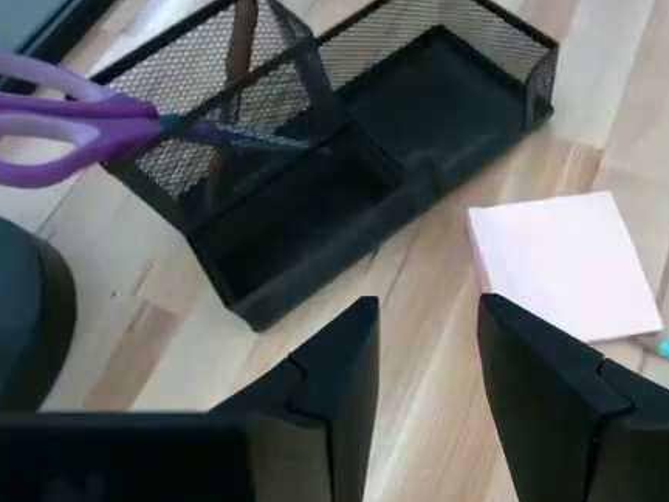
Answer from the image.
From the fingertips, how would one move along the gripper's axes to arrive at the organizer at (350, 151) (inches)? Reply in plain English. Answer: 1.2 inches left, 0.1 inches up and 7.0 inches forward, relative to the hand.
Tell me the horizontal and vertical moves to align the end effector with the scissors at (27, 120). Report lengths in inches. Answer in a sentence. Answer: Shift it 5.5 inches left and 1.3 inches up.
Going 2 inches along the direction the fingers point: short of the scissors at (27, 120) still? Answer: yes
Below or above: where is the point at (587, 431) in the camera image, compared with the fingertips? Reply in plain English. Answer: The point at (587, 431) appears below the fingertips in the camera image.
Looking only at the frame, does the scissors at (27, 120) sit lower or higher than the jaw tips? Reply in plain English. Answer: In the frame, the scissors at (27, 120) appears higher than the jaw tips.
